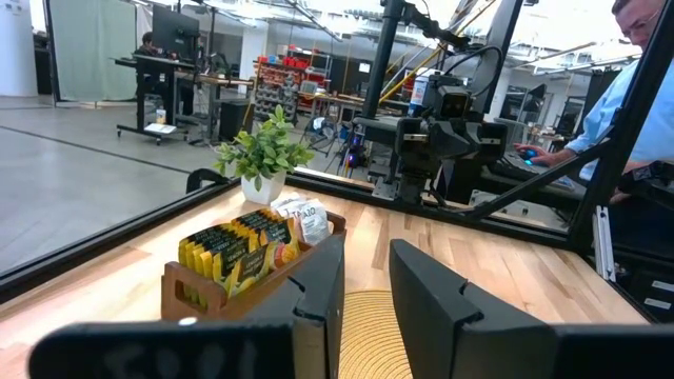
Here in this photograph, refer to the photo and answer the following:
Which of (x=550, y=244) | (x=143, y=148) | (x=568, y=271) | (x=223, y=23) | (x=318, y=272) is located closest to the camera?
(x=318, y=272)

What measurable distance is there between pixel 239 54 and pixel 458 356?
4.42 meters

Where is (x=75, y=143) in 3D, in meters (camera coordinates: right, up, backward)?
(-2.261, 0.420, -2.880)

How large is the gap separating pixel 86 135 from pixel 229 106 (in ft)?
4.33

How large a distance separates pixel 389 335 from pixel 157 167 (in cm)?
283.7

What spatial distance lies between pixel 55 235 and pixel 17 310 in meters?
1.86

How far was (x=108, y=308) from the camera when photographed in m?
0.30

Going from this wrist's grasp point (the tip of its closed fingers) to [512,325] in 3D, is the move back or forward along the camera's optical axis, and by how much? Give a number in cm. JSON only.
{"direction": "back", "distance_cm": 5.2}

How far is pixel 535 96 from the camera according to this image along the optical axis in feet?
10.89

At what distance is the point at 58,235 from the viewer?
1718 mm

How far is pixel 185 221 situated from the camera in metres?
0.45

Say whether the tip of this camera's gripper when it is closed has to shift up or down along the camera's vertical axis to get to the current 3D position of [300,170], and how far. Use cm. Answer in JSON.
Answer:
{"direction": "up", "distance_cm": 6.5}

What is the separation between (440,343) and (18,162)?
3275 millimetres

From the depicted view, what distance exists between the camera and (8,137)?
9.112ft

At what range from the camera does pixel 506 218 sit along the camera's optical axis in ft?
2.06

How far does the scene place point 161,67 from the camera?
120.94 inches

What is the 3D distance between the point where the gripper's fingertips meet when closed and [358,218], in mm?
433

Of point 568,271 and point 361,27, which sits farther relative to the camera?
point 361,27

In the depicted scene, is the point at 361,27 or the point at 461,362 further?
the point at 361,27

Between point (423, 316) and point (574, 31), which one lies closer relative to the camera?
point (423, 316)

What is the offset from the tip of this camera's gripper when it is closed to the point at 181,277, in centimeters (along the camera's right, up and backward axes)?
(-14.9, -5.5, -18.8)

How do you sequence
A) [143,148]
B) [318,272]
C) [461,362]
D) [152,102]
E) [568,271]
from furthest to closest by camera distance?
[152,102] → [143,148] → [568,271] → [318,272] → [461,362]

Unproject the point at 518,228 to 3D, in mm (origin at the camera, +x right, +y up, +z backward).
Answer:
(312, -63, -592)

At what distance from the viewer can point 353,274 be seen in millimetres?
400

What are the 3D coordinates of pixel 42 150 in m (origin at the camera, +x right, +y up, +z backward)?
(-2.351, 0.339, -2.665)

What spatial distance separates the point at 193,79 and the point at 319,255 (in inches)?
137.95

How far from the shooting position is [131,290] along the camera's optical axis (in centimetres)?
32.0
